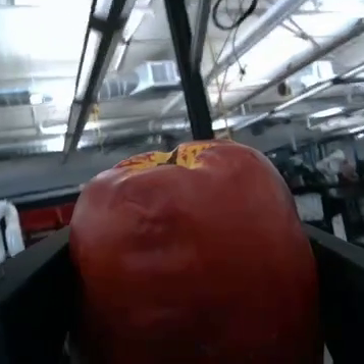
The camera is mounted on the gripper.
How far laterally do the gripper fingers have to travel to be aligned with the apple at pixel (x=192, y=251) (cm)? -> Left 0.4 cm
